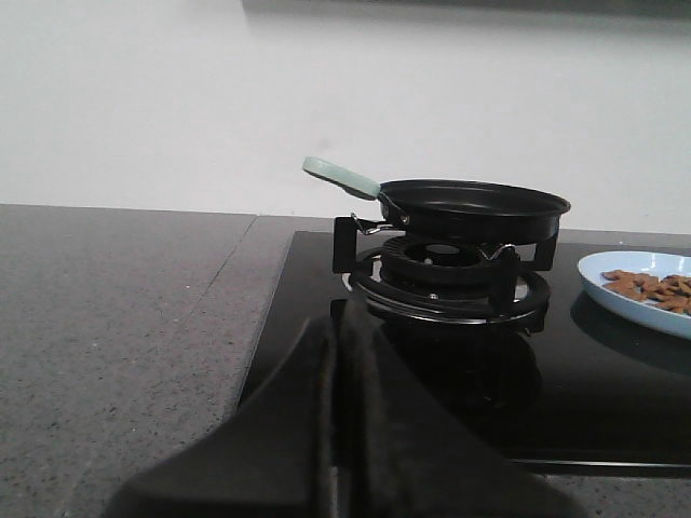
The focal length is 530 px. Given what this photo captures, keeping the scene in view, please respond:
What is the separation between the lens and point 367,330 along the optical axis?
0.12 metres

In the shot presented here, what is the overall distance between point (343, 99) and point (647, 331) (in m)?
0.45

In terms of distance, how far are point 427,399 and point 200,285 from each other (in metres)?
0.42

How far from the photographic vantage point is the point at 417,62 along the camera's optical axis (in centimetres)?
69.0

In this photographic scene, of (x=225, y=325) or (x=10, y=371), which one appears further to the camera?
(x=225, y=325)

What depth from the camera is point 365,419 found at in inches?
3.24

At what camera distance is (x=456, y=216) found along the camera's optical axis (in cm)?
39.2

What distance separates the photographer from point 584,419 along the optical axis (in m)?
0.30

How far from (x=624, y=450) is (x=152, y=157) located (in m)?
0.64

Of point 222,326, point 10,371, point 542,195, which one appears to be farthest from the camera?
point 542,195

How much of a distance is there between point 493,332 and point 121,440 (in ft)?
0.85

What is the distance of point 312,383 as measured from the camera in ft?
0.29

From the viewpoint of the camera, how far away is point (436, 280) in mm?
427

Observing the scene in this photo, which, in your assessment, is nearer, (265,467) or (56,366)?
(265,467)

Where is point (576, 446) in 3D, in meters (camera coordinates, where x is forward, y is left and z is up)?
(0.273, -0.117, -0.108)

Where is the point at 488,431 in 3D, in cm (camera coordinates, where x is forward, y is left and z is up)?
(28.2, -7.5, -10.4)

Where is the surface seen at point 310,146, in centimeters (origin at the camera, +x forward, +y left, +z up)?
(72.0, 4.9, 12.1)

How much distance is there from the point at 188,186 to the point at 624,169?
60.1 centimetres

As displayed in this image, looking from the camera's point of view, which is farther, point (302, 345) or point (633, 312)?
point (633, 312)

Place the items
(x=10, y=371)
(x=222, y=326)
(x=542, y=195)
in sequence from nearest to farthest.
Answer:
(x=10, y=371), (x=222, y=326), (x=542, y=195)

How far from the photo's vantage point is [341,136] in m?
0.72

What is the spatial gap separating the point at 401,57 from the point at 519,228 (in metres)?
0.37

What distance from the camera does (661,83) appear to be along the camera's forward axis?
2.298ft
